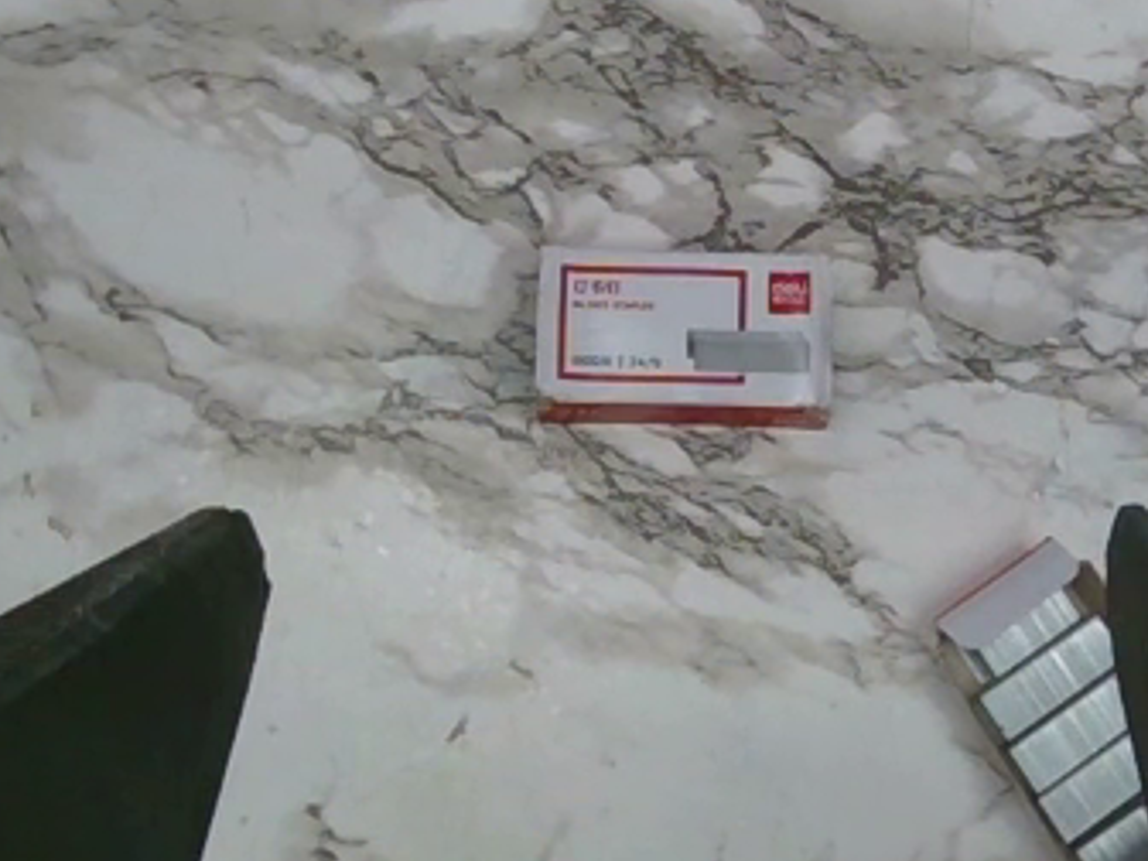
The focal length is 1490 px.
Quick check: the red-and-white box wider than 2 inches? Yes or no? -> no
From this vantage point, how far off is the red-and-white box, in inches? Roughly is fine. -> It's roughly 13 inches from the lens.
